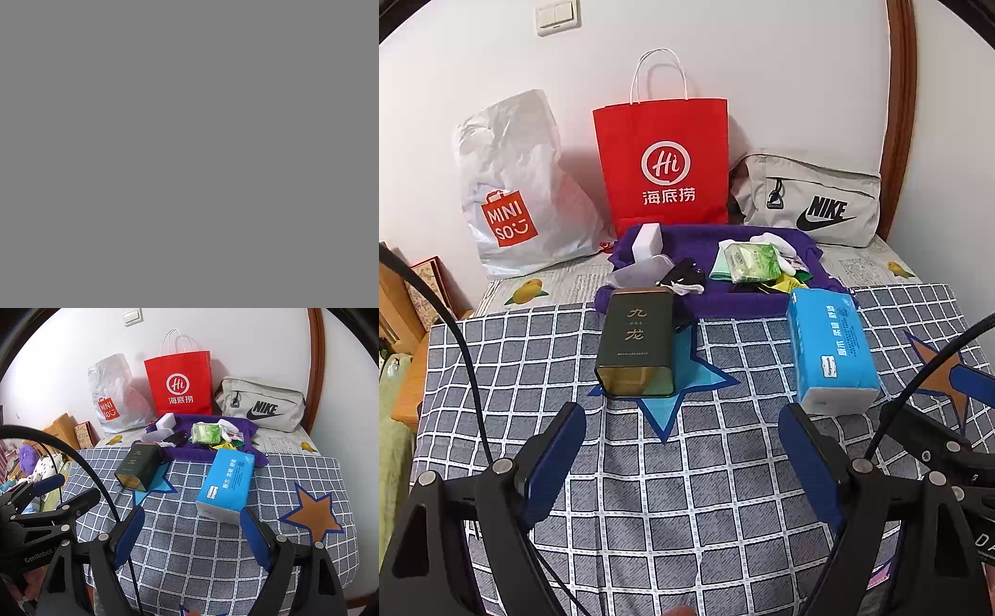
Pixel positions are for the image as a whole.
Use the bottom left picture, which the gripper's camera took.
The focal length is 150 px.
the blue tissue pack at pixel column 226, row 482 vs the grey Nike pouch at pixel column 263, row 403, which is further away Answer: The grey Nike pouch is further.
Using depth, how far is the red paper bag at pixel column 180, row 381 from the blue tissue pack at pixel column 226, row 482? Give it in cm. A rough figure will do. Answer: My estimate is 40 cm.
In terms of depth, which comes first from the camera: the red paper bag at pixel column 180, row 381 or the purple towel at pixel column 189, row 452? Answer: Closer: the purple towel
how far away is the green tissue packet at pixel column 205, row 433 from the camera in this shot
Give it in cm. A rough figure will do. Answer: 39 cm from the camera.
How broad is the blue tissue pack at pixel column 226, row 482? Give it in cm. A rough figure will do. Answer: About 9 cm, judging by the image.
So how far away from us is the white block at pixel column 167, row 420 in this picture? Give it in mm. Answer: 484 mm or so.
